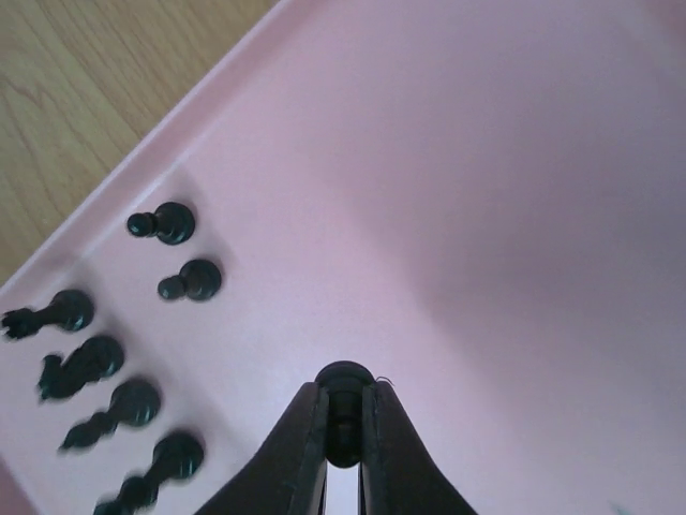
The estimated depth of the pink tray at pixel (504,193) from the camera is 5.0 inches.
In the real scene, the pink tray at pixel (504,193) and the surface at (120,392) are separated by 6.1 inches, point to point.
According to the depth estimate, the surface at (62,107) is 6.5 inches from the camera.
